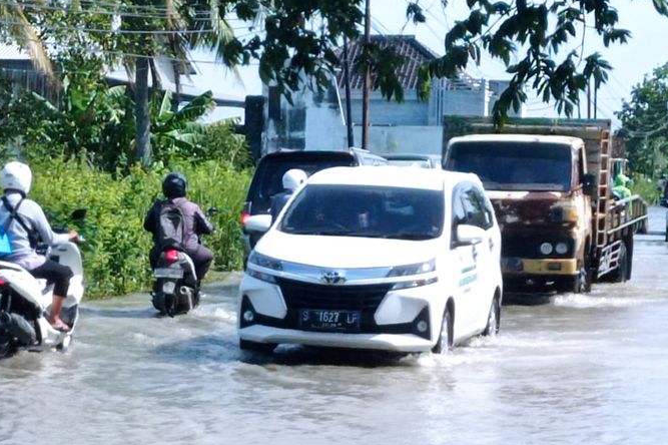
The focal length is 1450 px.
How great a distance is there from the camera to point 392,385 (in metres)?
11.3

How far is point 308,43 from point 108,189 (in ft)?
13.5

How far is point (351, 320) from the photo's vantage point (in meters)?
12.0

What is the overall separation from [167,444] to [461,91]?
58.1 meters

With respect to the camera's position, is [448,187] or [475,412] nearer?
[475,412]

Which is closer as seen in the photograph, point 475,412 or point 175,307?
point 475,412

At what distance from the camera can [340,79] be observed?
70660 mm

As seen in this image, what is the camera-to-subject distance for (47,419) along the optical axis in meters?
9.57

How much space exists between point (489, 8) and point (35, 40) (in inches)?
742

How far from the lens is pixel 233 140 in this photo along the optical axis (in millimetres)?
41298

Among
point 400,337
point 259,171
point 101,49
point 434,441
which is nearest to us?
point 434,441

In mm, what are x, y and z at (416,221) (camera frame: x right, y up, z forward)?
(748, 5, 13197)

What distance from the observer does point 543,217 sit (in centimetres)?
1854

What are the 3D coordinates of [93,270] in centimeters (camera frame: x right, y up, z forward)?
(-289, -57, 1739)

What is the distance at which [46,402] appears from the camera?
1024 centimetres

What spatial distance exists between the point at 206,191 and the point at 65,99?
15001 mm

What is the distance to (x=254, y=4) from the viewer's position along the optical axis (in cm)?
1578

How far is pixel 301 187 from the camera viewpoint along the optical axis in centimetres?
1369

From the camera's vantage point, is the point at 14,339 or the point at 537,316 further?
the point at 537,316

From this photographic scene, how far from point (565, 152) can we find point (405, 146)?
41.7 m

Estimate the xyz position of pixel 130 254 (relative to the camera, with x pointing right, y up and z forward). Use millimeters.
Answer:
(-2540, -394, 18091)

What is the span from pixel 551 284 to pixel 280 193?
514 centimetres

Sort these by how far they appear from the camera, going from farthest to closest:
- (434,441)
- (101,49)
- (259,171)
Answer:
(101,49) > (259,171) > (434,441)
